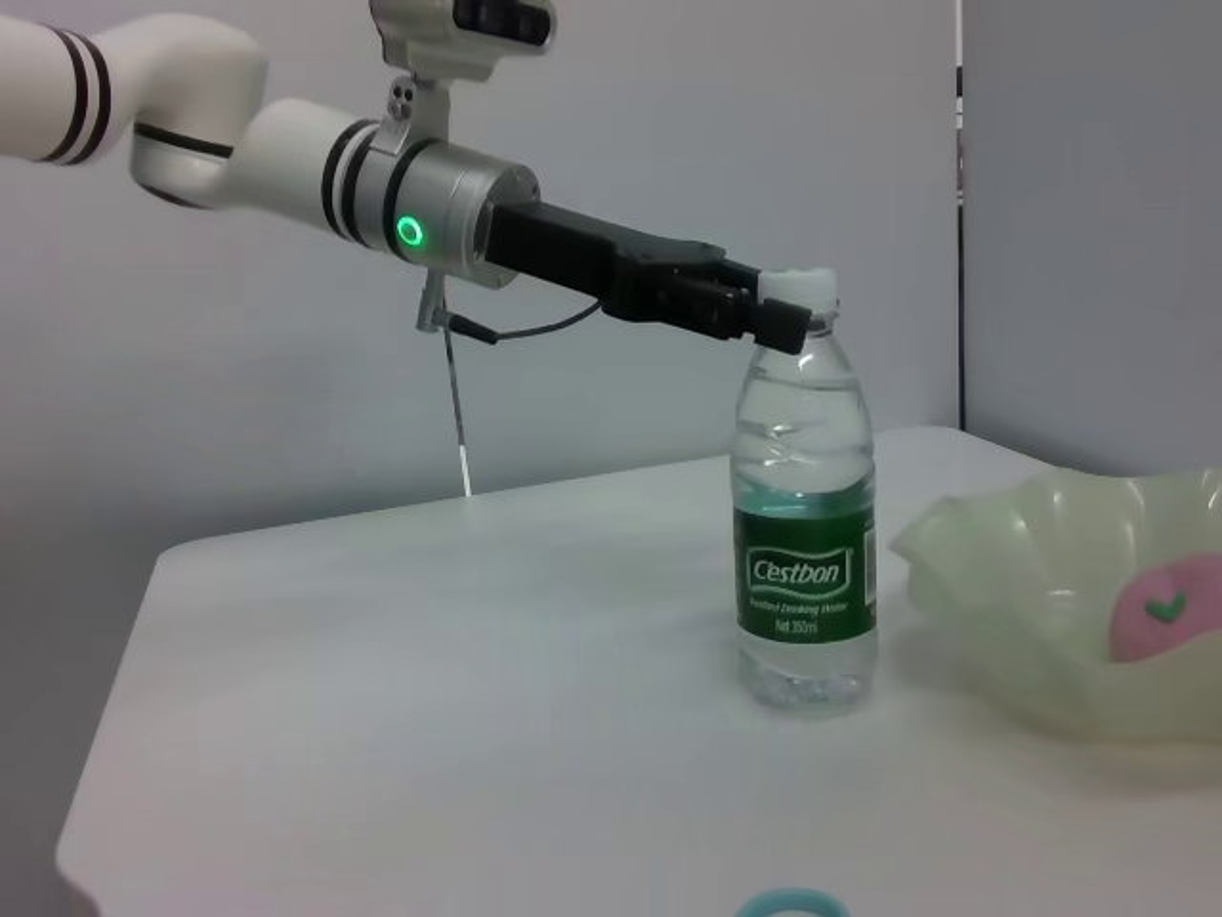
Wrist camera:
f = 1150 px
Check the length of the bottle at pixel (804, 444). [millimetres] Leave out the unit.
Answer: 179
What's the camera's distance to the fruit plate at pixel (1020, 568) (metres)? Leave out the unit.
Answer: 0.557
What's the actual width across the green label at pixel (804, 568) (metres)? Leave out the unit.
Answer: 0.055
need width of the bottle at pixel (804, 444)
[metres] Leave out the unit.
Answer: 0.055
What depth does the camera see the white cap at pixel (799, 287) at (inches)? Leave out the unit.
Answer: 17.5
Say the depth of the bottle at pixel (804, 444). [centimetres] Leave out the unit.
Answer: 45.1
